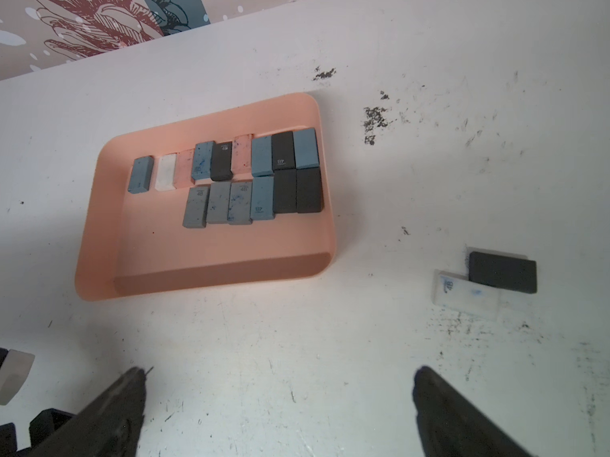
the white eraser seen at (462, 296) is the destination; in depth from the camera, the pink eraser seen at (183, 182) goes closer
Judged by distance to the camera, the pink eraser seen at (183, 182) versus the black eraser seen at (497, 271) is farther.
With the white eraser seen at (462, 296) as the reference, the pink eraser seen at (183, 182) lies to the left in the picture.
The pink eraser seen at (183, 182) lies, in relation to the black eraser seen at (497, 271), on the left side of it in the image.
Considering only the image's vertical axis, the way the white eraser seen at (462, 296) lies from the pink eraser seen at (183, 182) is down.
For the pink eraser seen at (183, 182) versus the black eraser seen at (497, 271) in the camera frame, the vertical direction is up.
